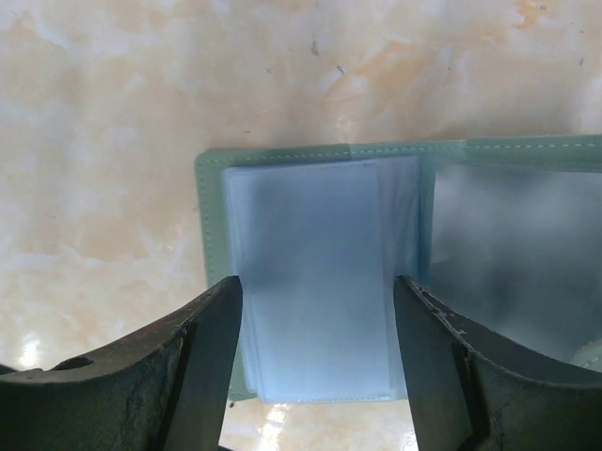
- Let me know the depth of the surface at 141,190. Measure in centimeters.
- 16.8 centimetres
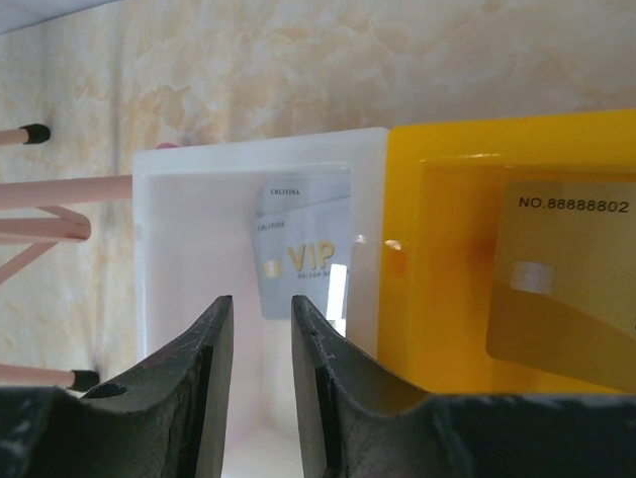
- Let me know the depth of the surface at 51,166. Measure in centimeters.
- 41.4 centimetres
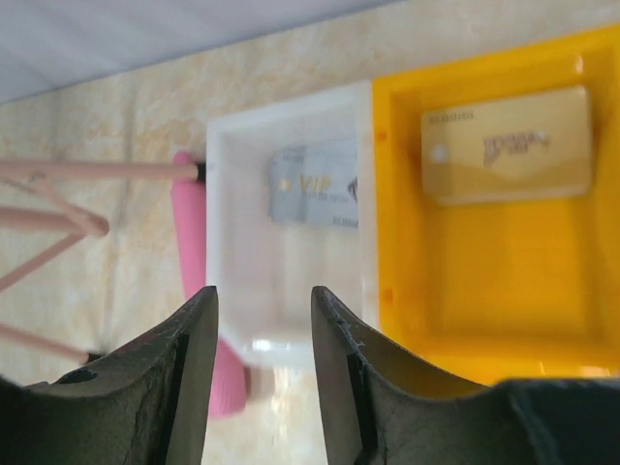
- Let me know the depth of the surface at 435,415. Measure in centimeters.
- 4.4 centimetres
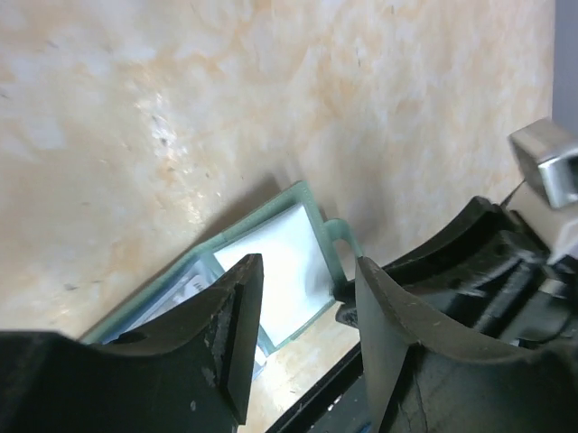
- Let me know the depth of the surface at 544,210. Measure in centimeters.
- 22.2 centimetres
